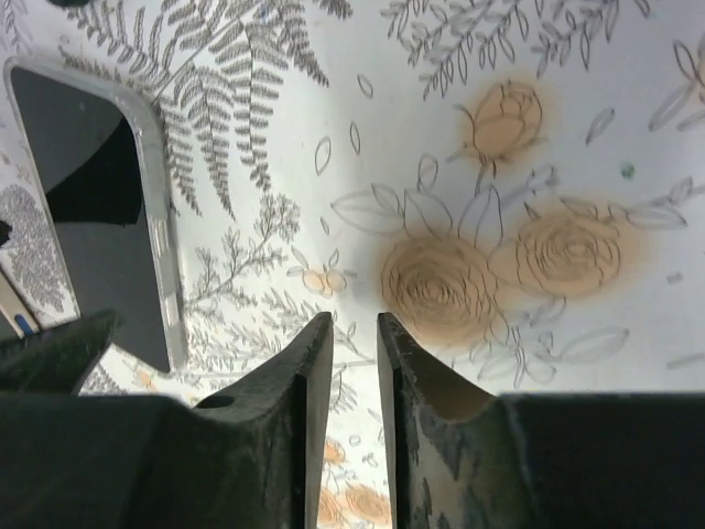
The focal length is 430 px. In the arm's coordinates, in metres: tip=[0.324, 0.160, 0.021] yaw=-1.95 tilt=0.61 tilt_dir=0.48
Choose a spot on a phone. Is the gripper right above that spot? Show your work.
Phone: at (91, 131)
Going straight down, the gripper lands at: (368, 307)
Error right in the picture ≈ -0.110 m
Error up in the picture ≈ 0.058 m
Picture right, in the arm's axes = (cos(yaw), sin(yaw)) = (cos(-1.95), sin(-1.95)) = (-0.370, -0.929)
Picture up, in the arm's axes = (-sin(yaw), cos(yaw)) = (0.929, -0.370)
Move = error right * picture right + error up * picture up = -0.110 * (-0.370, -0.929) + 0.058 * (0.929, -0.370) = (0.095, 0.081) m
New position = tip + move = (0.324, 0.160) + (0.095, 0.081) = (0.419, 0.241) m
Length of the move = sqrt(0.095^2 + 0.081^2) = 0.125 m
Lined up (within 0.02 m)? 0.125 >= 0.02, so no
